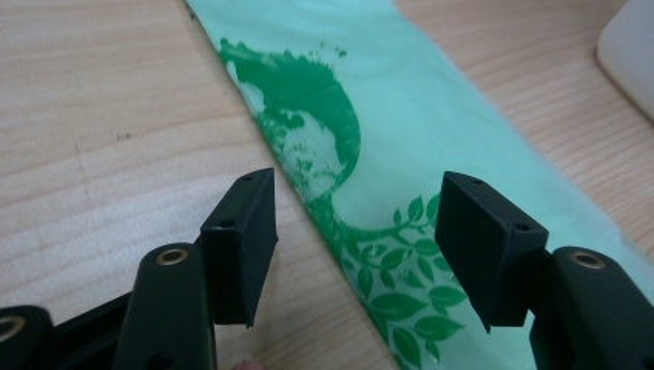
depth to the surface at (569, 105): 169 millimeters
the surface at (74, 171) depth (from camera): 112 millimeters
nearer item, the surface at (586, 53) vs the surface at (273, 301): the surface at (273, 301)
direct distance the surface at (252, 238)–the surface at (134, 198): 59 millimeters
